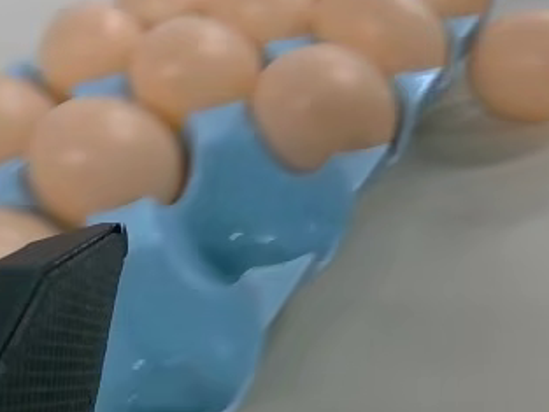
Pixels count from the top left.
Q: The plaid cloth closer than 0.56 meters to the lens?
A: I can't spot any plaid cloth.
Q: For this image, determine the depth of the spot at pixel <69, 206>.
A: Roughly 0.195 meters.
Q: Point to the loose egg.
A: <539, 63>
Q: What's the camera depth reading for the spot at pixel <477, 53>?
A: Roughly 0.250 meters.
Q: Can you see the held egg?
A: No.
